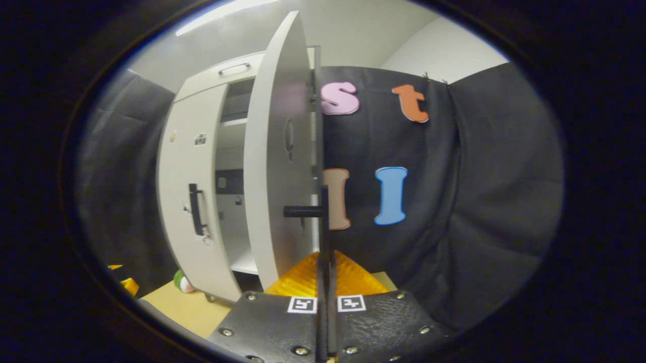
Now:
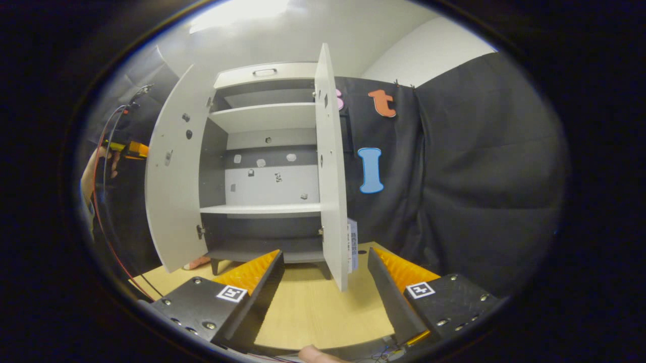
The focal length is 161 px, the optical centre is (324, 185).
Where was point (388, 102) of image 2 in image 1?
[419, 101]
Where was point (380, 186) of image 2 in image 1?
[401, 216]
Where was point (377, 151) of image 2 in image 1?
[402, 171]
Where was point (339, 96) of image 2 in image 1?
[352, 92]
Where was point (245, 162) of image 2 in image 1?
[230, 186]
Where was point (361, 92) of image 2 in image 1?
[382, 87]
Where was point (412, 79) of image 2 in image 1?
[443, 72]
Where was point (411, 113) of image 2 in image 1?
[446, 118]
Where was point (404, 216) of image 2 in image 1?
[424, 247]
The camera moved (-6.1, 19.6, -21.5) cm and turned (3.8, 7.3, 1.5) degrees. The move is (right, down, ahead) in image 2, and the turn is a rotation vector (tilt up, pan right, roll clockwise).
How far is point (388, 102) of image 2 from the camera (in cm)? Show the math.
Match in image 1: (419, 101)
Lens distortion: too large to triangulate
Depth ≈ 95.8 cm
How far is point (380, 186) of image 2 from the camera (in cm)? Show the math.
Match in image 1: (401, 216)
Lens distortion: too large to triangulate
Depth ≈ 93.7 cm
